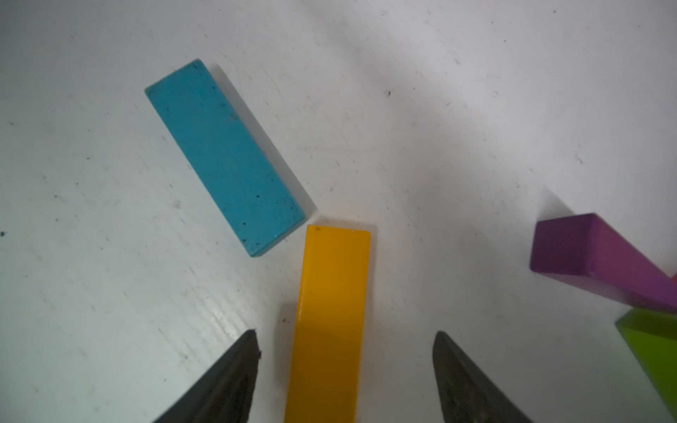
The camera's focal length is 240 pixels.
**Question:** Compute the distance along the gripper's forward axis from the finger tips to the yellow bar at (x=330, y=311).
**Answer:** 1.0 cm

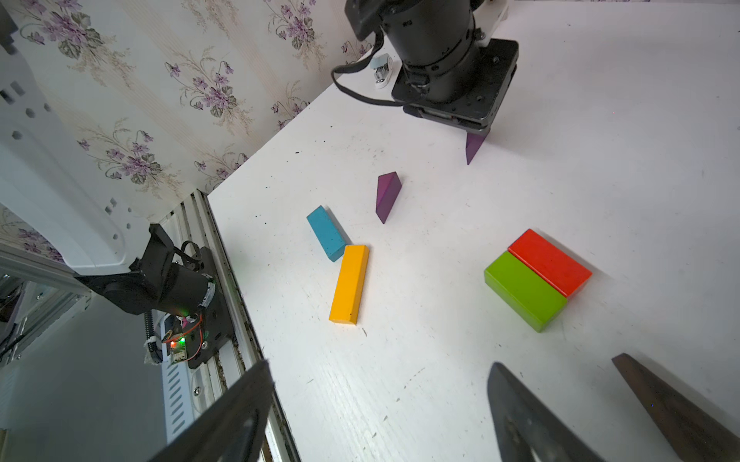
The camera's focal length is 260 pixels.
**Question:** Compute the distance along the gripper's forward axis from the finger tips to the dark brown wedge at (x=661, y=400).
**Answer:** 4.1 cm

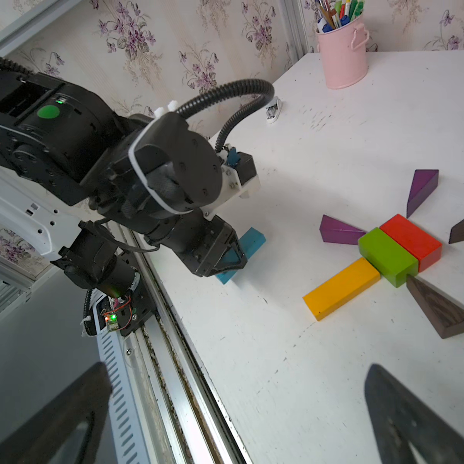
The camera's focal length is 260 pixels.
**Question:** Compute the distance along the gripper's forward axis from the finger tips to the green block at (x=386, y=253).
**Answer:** 20.0 cm

